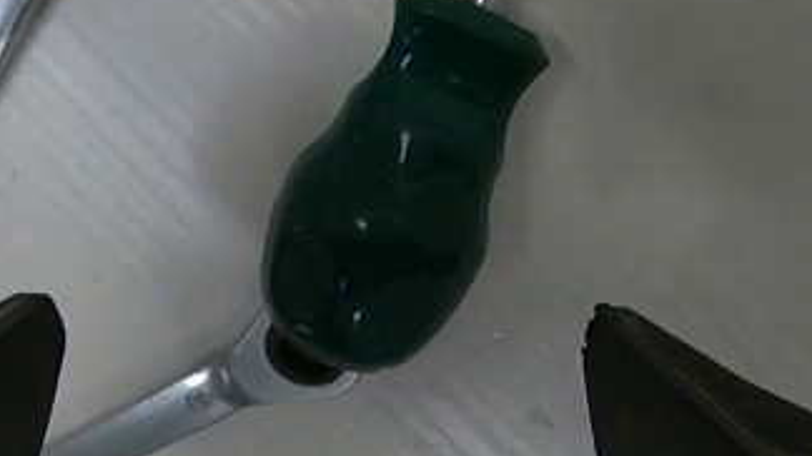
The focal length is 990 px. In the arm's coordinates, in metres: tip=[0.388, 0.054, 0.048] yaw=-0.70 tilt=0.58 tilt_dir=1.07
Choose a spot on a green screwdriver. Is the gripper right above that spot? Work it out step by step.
Green screwdriver: pixel (379, 226)
Going straight down, the gripper lands at: (321, 303)
Gap right in the image ~ 0.010 m
Gap up in the image ~ 0.015 m
Image right, in the arm's axes = (cos(yaw), sin(yaw)) = (cos(-0.70), sin(-0.70)) = (0.765, -0.644)
Image up, in the arm's axes = (-sin(yaw), cos(yaw)) = (0.644, 0.765)
Move = gap right * image right + gap up * image up = 0.010 * (0.765, -0.644) + 0.015 * (0.644, 0.765) = (0.017, 0.005) m
Goal = tip + move = (0.388, 0.054) + (0.017, 0.005) = (0.405, 0.059) m
Distance to move = sqrt(0.017**2 + 0.005**2) = 0.018 m
Lined up (within 0.02 m)? 0.018 < 0.02, so yes
